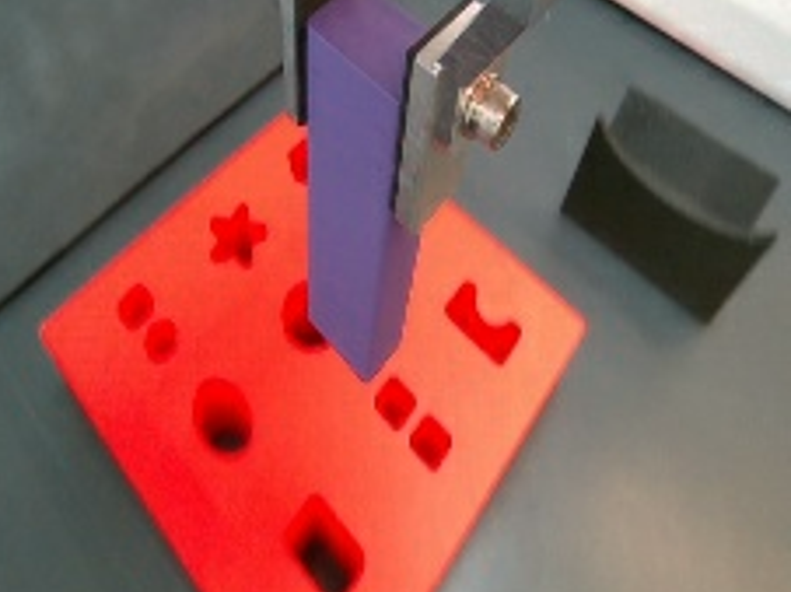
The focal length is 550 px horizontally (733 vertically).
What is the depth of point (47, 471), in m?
0.33
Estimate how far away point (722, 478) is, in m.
0.34
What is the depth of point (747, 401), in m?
0.36
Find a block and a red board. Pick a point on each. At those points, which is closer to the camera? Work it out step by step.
Block: pixel (358, 257), depth ≈ 17.5 cm
Red board: pixel (316, 509), depth ≈ 28.8 cm
Depths: 17.5 < 28.8
Answer: block
